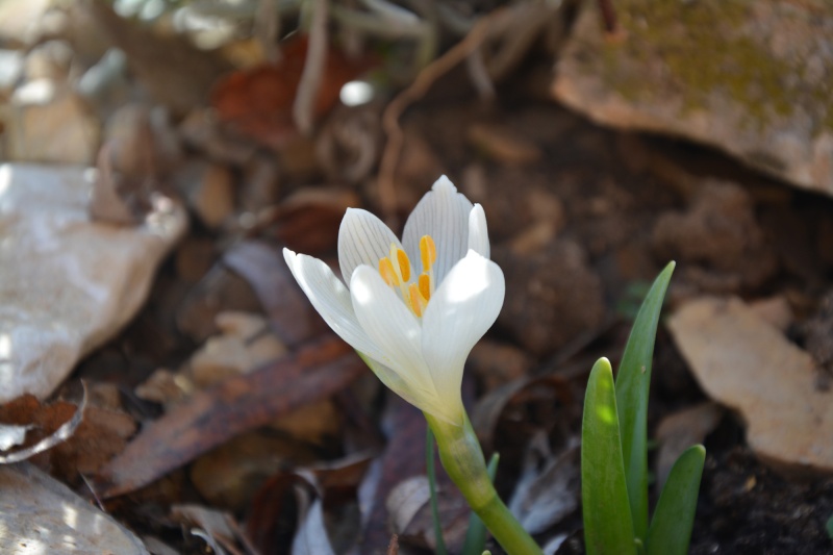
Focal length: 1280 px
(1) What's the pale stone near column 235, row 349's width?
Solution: 1.7 cm
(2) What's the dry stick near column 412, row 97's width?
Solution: 0.4 cm
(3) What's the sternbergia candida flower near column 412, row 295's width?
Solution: 4.0 cm
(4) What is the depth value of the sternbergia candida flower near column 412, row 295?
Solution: 24.3 cm
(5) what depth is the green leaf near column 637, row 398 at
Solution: 26.2 cm
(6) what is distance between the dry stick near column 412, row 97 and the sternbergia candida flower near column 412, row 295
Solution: 15.0 cm
